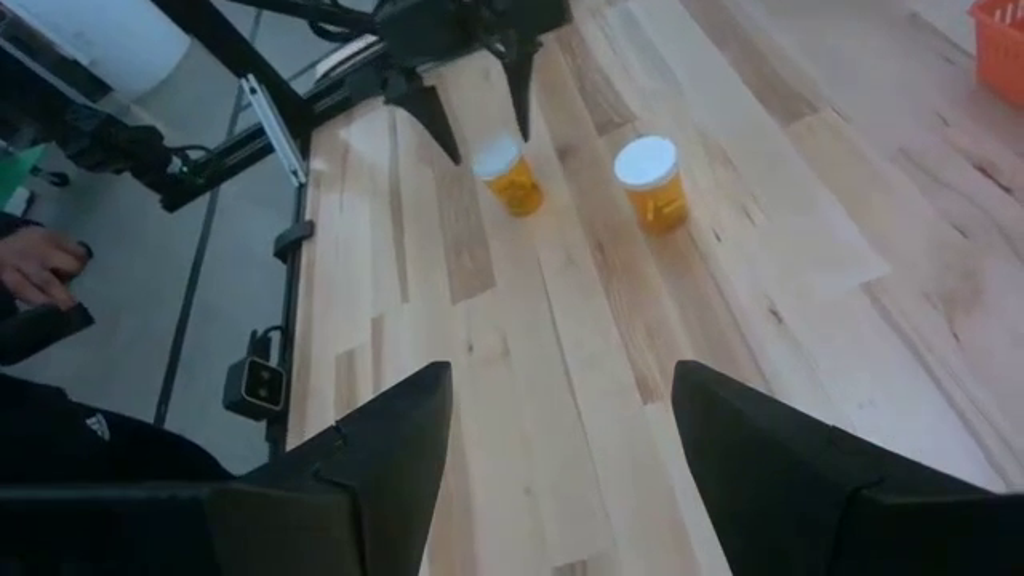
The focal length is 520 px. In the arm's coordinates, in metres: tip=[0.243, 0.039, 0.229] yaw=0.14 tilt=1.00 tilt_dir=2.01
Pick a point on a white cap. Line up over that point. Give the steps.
White cap: at (645, 160)
Where the gripper would land: (706, 537)
Gap right in the picture ~ 0.010 m, ignoring height (the point only appears left of the landing spot because of the viewpoint)
Gap up in the picture ~ 0.235 m
Picture right, in the arm's axes = (cos(yaw), sin(yaw)) = (cos(0.14), sin(0.14)) = (0.990, 0.140)
Picture up, in the arm's axes = (-sin(yaw), cos(yaw)) = (-0.140, 0.990)
Move = gap right * picture right + gap up * picture up = 0.010 * (0.990, 0.140) + 0.235 * (-0.140, 0.990) = (-0.023, 0.234) m
Goal = tip + move = (0.243, 0.039) + (-0.023, 0.234) = (0.220, 0.273) m
Distance to move = sqrt((-0.023)**2 + 0.234**2) = 0.235 m
Lined up before moving (within 0.02 m)? 0.235 >= 0.02, so no
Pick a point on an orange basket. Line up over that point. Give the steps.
Orange basket: at (997, 77)
Where the gripper would land: (706, 537)
Gap right in the picture ~ 0.235 m
Gap up in the picture ~ 0.260 m
Picture right, in the arm's axes = (cos(yaw), sin(yaw)) = (cos(0.14), sin(0.14)) = (0.990, 0.140)
Picture up, in the arm's axes = (-sin(yaw), cos(yaw)) = (-0.140, 0.990)
Move = gap right * picture right + gap up * picture up = 0.235 * (0.990, 0.140) + 0.260 * (-0.140, 0.990) = (0.196, 0.290) m
Goal = tip + move = (0.243, 0.039) + (0.196, 0.290) = (0.439, 0.329) m
Distance to move = sqrt(0.196**2 + 0.290**2) = 0.350 m
Lined up before moving (within 0.02 m)? 0.350 >= 0.02, so no
